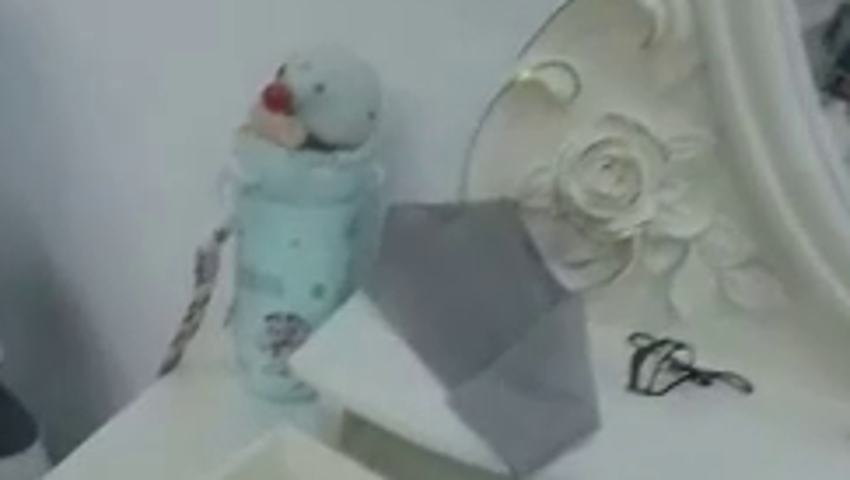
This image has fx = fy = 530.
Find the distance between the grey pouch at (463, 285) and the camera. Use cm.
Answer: Depth: 28.7 cm.
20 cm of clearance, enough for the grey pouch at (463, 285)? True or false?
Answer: True
